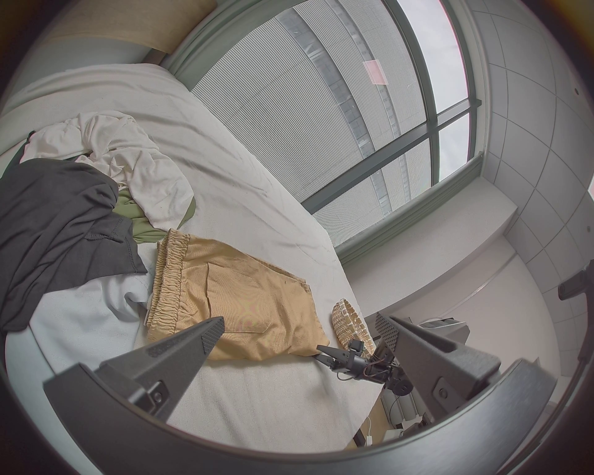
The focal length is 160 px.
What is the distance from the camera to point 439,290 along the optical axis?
184.0cm

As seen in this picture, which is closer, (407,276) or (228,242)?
(228,242)

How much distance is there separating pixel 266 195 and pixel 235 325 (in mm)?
629

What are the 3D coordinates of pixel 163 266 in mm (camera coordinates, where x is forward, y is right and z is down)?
(175, -179, 39)

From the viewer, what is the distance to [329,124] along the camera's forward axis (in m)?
1.070

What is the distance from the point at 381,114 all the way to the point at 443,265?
1781 millimetres

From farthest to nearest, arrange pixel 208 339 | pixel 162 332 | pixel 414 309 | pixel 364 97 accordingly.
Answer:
1. pixel 414 309
2. pixel 364 97
3. pixel 162 332
4. pixel 208 339

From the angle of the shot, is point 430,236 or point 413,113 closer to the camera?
point 413,113

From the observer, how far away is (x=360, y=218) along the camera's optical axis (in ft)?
5.884

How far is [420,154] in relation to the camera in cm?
135.8

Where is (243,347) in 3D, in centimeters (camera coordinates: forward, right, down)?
(21.5, -8.3, 17.2)

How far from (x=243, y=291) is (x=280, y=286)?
140 millimetres

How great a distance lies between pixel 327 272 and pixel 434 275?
1.595 metres

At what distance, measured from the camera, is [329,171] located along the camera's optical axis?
4.551 feet

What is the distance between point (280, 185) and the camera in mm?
1129

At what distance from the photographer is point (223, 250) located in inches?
11.38

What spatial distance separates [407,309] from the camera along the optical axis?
2.005 metres

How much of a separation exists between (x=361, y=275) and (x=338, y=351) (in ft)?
6.087

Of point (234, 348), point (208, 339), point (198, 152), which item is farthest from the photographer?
point (198, 152)

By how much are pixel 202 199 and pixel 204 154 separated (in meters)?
0.224

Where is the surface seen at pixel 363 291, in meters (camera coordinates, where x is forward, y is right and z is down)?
(1.912, 0.853, 0.695)

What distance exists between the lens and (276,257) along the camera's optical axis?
526 mm
